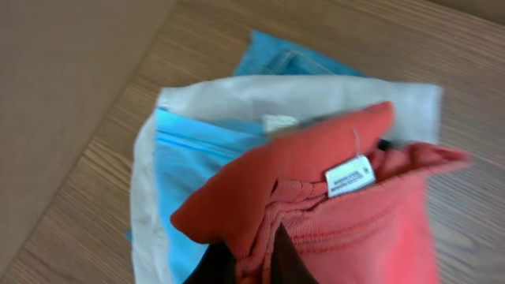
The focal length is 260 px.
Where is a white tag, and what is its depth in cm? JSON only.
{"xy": [276, 122], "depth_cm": 24.2}
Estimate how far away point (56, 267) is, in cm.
32.2
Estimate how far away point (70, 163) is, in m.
0.343
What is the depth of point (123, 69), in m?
0.358
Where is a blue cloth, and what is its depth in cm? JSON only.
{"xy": [199, 145], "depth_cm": 23.4}
